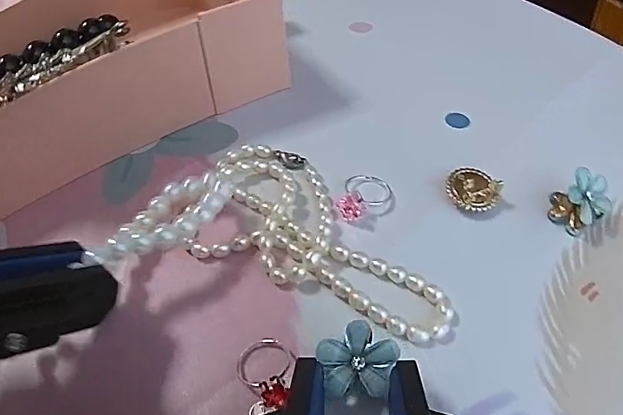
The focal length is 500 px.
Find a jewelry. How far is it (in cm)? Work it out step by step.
Pixel: (472, 189)
Edge pixels: (445, 185), (500, 195)
Apparent size = √((500 − 445)² + (195 − 185)²) = 56 px
Real size ≈ 2.1 cm
Distance from the camera = focal length × real size / apparent size = 500 × 2.1 / 56 = 18.8 cm
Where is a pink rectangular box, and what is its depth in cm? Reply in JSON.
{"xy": [208, 29], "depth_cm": 17.4}
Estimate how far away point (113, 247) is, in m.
0.16
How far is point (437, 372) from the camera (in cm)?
13.8
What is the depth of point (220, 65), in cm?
19.0
